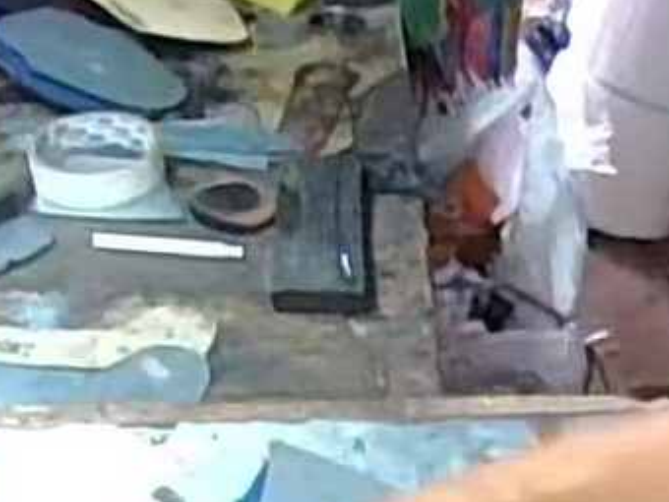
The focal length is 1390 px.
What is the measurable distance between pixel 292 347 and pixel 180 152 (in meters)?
0.253

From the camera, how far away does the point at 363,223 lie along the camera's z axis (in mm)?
835

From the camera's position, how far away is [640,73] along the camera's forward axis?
2.198 meters

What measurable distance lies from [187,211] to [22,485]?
25.1 cm

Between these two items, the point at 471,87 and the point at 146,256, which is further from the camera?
the point at 471,87

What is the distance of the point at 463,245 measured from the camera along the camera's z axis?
1335 mm

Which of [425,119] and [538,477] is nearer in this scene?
[538,477]

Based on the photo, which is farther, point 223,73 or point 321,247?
point 223,73

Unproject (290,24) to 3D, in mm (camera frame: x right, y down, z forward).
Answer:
(-36, -185, 1127)

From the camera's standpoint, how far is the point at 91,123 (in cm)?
90.6

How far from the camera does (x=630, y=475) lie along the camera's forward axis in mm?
359

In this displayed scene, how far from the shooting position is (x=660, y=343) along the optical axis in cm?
224.4

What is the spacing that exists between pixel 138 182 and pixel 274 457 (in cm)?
28.8

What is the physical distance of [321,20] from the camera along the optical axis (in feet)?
3.701

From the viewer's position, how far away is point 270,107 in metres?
1.013

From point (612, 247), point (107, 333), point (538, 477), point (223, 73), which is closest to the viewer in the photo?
point (538, 477)

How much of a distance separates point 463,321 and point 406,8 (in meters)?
0.274

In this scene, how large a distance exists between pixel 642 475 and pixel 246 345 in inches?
15.94

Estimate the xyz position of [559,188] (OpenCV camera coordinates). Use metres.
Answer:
(0.194, -0.054, 1.200)

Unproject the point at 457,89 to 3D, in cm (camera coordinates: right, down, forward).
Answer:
(11.2, -14.6, 125.7)

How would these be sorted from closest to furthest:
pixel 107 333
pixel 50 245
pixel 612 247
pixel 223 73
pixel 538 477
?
1. pixel 538 477
2. pixel 107 333
3. pixel 50 245
4. pixel 223 73
5. pixel 612 247

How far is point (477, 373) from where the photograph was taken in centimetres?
107.5

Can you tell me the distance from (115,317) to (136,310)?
1.3 centimetres
